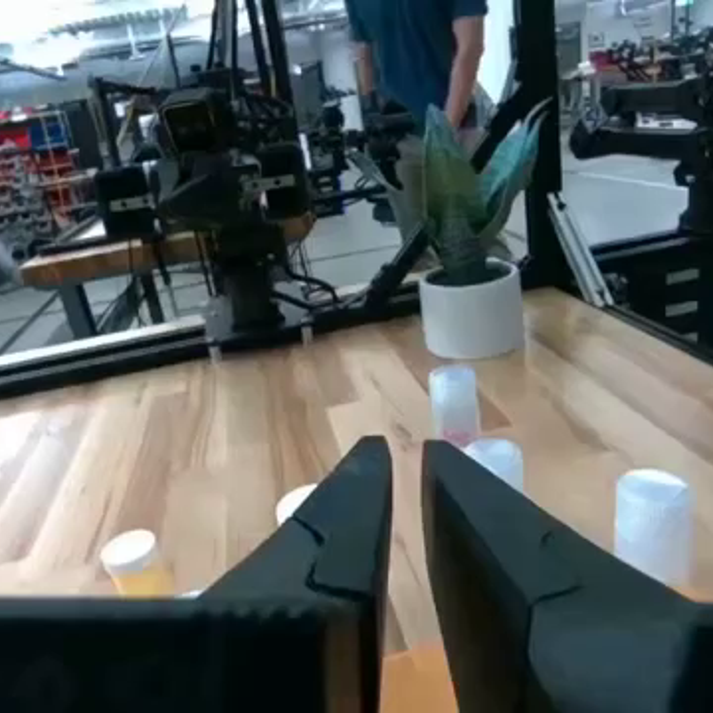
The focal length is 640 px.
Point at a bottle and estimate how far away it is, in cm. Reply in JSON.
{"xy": [135, 567], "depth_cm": 30.9}
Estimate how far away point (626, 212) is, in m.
3.498
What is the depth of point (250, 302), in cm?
74.4
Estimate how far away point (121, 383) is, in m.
0.738
